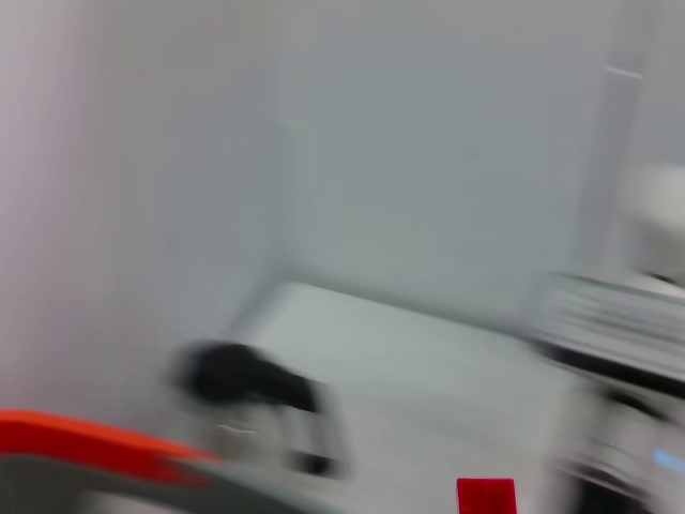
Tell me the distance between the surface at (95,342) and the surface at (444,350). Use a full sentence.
A string stretched from the surface at (95,342) to the surface at (444,350) would measure 45.4 cm.
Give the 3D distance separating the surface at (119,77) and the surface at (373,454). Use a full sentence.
A straight line from the surface at (119,77) to the surface at (373,454) would be 40.4 cm long.
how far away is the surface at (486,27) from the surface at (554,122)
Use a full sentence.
The distance from the surface at (554,122) to the surface at (486,27) is 12.9 cm.
